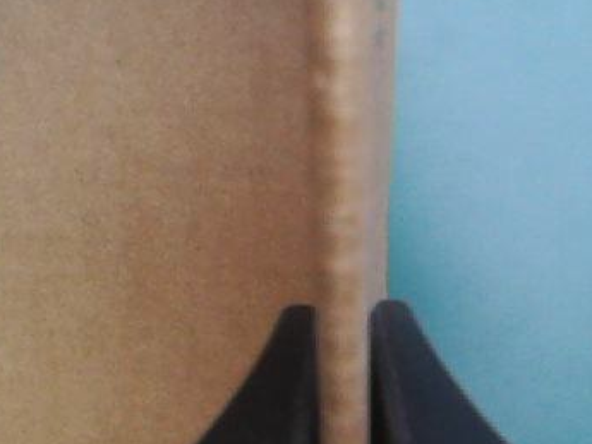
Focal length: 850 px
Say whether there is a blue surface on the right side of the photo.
Yes, a light blue surface fills the right side.

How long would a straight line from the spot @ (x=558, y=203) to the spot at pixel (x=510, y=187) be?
roughly 1.8 centimetres

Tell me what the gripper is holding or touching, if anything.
The gripper's dark fingers are on either side of the edge of a brown, cardboard-like panel.

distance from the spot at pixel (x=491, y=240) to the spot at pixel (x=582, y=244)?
roughly 3.2 centimetres

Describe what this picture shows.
A close-up shows two dark gripper fingers around the upright edge of a brown, cardboard-like panel, with a plain light blue surface on the right.

